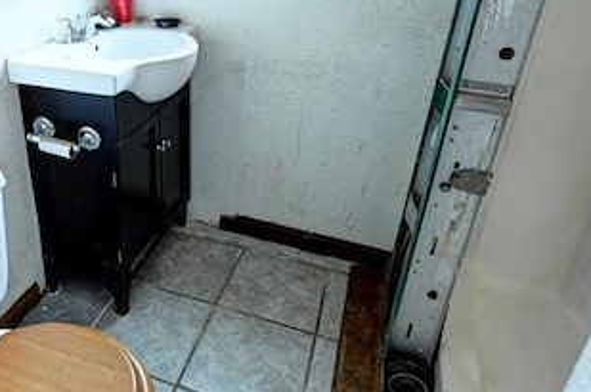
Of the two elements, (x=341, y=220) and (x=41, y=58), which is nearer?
(x=41, y=58)

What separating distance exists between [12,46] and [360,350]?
1.42 meters

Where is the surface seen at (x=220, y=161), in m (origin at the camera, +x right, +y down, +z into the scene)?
(-0.32, -0.15, 1.96)

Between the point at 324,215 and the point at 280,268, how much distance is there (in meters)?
0.27

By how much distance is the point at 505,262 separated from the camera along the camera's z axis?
1971mm

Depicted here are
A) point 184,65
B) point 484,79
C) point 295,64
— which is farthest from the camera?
point 295,64

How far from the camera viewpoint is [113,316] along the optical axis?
1.64m

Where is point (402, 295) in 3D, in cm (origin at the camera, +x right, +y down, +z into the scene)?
(26, 25, 147)

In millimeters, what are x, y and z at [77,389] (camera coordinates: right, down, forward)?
(-432, 374, 943)

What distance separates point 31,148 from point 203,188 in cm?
81

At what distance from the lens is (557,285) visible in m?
1.97

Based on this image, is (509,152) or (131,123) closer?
(131,123)

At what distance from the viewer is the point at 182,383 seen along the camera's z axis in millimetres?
1501

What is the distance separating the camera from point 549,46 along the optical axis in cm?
160

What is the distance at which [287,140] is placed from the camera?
187 cm

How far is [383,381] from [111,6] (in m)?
1.52

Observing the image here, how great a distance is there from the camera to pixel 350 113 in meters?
1.78

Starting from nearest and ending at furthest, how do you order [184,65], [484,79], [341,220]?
1. [484,79]
2. [184,65]
3. [341,220]

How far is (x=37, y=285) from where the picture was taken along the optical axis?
1579 millimetres

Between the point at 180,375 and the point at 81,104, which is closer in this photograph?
the point at 81,104

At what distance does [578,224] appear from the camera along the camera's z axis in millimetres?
1873

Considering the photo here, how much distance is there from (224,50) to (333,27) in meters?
0.39

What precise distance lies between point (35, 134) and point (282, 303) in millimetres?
1036
